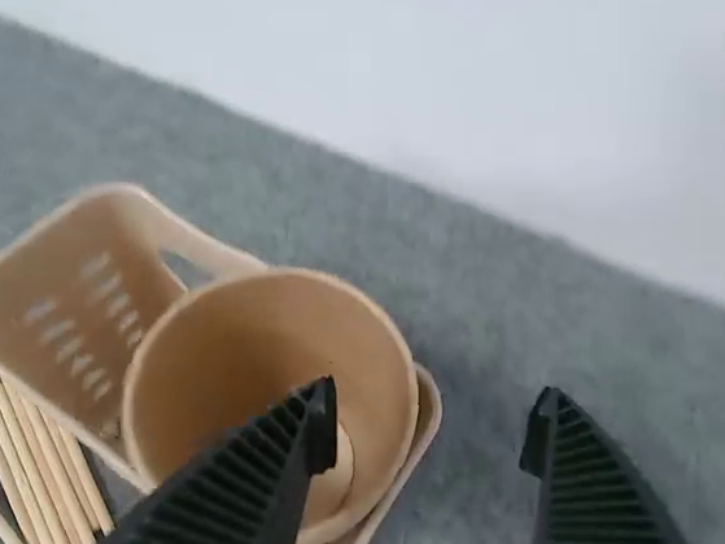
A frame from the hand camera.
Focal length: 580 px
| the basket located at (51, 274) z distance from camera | 229 millimeters. |
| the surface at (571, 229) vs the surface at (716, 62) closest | The surface at (716, 62). |
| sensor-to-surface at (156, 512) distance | 83 millimeters. |
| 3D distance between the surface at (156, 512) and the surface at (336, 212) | 329 millimeters. |
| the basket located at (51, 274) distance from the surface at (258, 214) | 180 millimeters. |
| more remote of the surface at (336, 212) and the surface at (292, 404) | The surface at (336, 212). |
